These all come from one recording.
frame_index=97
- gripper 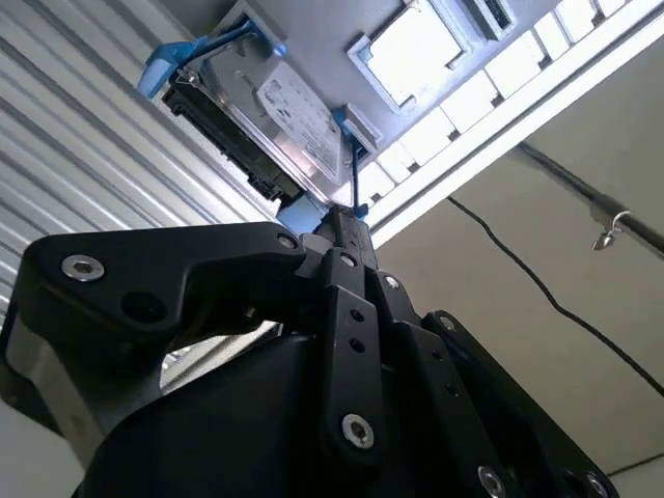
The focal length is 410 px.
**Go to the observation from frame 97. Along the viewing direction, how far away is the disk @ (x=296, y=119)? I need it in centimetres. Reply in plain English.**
About 22.1 centimetres from the camera.

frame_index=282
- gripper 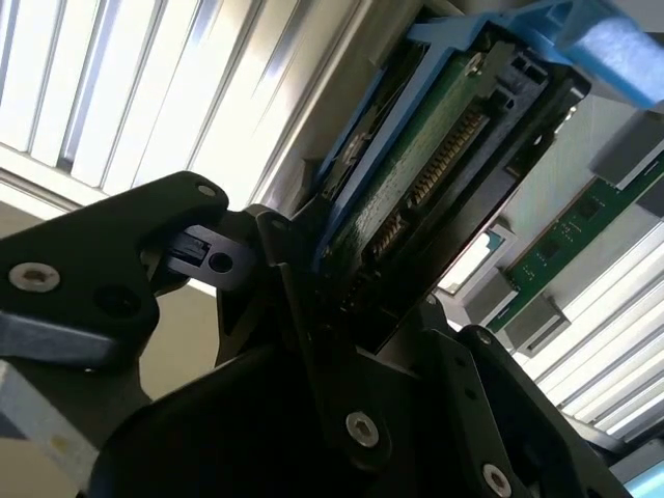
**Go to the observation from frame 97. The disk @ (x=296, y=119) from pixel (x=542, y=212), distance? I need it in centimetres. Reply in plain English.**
Looks like 124.8 centimetres.

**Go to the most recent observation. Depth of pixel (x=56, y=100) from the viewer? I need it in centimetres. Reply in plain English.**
Somewhere near 21.2 centimetres.

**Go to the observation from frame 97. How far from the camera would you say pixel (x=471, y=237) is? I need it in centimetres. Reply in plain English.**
131.5 centimetres or so.

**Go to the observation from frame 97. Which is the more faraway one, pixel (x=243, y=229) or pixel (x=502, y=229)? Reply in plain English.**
That's pixel (x=502, y=229).

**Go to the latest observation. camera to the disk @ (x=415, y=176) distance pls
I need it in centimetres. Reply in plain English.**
About 9.6 centimetres from the camera.

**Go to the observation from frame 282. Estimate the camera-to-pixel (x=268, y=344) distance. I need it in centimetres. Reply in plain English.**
It's roughly 8.1 centimetres from the lens.

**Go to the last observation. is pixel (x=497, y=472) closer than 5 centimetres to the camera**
No.

